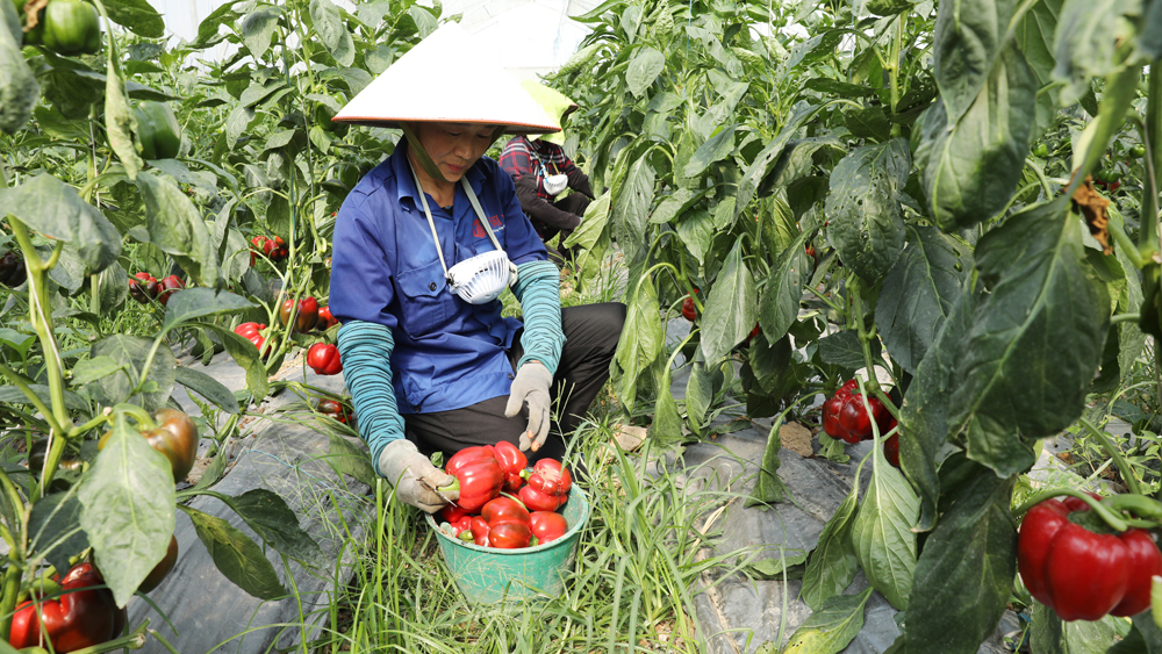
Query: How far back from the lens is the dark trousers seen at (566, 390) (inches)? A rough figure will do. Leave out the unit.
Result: 87
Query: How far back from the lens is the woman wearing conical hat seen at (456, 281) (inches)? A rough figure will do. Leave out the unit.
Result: 75
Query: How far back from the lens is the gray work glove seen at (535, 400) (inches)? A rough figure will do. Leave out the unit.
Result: 74
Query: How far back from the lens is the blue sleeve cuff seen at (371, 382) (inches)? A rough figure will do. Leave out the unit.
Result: 70
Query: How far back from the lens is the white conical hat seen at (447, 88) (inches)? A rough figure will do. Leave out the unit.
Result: 69
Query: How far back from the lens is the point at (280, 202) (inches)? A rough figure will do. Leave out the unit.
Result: 86
